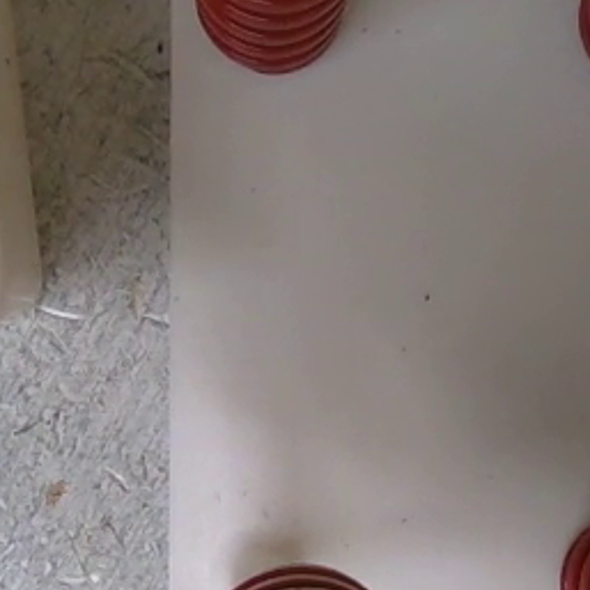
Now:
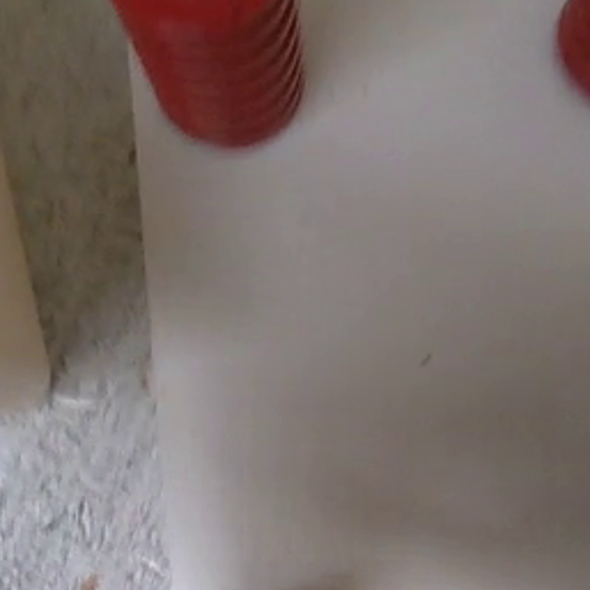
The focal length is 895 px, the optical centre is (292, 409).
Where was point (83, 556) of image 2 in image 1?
[54, 462]
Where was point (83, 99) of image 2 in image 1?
[105, 11]
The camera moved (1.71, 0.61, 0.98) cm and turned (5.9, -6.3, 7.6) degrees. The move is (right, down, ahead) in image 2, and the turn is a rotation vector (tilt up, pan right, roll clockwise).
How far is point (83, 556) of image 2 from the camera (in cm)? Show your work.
In image 1: (54, 462)
Lens distortion: small
Without the rotation = (54, 462) rotated by (-5.9, 6.3, -7.6) degrees = (169, 577)
Shift in x = 169 - 83 = 86 px
Pixels from centre = 169 - 292 = -123 px
Depth = (focal length * move right - pixels from centre * move ahead) / shift = (895 * 1.71 - (-123) * 0.98) / 86 = (1530.45 - (-120.54)) / 86 = 1650.99 / 86 = 19.2 cm
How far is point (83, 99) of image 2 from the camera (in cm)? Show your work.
In image 1: (105, 11)
Lens distortion: small
Without the rotation = (105, 11) rotated by (-5.9, 6.3, -7.6) degrees = (169, 143)
Shift in x = 169 - 83 = 86 px
Pixels from centre = 169 - 292 = -123 px
Depth = (focal length * move right - pixels from centre * move ahead) / shift = (895 * 1.71 - (-123) * 0.98) / 86 = (1530.45 - (-120.54)) / 86 = 1650.99 / 86 = 19.2 cm
